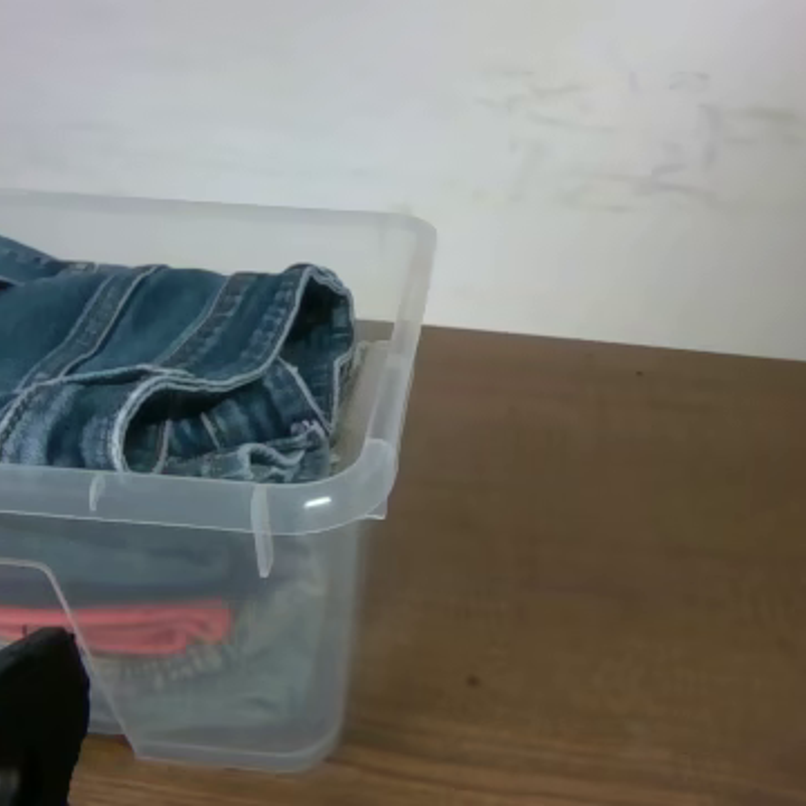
Lateral offset direction of the container at x=50, y=540 relative to the TCP: left or right?
Left.
Along the gripper's pointing direction, would the container at x=50, y=540 lie beyond a 20 cm advance? Answer yes or no.
No.
